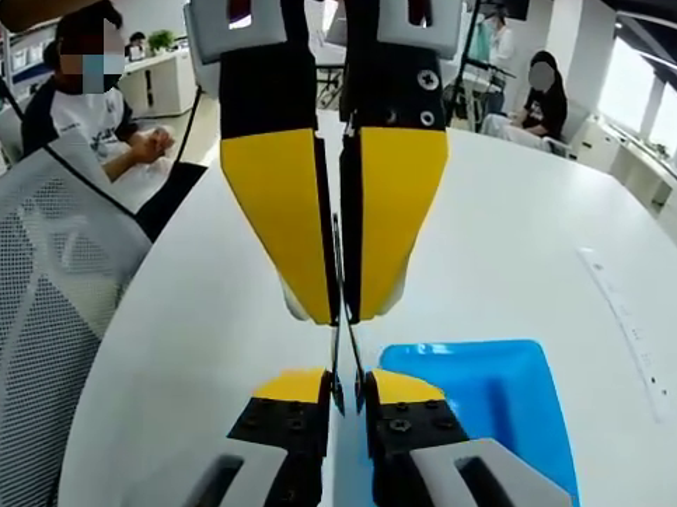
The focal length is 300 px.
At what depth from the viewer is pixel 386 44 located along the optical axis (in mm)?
57

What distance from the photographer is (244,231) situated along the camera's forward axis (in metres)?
0.314

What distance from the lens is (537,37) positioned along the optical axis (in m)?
2.588

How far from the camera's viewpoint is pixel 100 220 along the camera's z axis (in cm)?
22.1

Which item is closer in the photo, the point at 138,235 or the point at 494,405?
the point at 494,405

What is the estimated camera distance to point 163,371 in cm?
18.8

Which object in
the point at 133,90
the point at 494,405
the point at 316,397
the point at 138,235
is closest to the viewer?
the point at 316,397

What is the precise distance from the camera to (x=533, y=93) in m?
1.572

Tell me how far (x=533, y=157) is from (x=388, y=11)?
2.509ft

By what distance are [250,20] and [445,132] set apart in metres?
0.056

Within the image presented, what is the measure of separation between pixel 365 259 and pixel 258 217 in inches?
1.03

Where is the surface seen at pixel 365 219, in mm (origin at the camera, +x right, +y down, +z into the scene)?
(6, -8, 65)

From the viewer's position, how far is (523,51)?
9.158ft

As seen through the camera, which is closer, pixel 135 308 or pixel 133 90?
pixel 135 308

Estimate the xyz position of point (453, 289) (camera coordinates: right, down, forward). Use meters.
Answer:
(0.114, 0.037, 0.278)

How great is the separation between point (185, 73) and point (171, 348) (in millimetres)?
3508

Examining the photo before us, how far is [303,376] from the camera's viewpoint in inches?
3.82

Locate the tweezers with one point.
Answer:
(337,346)
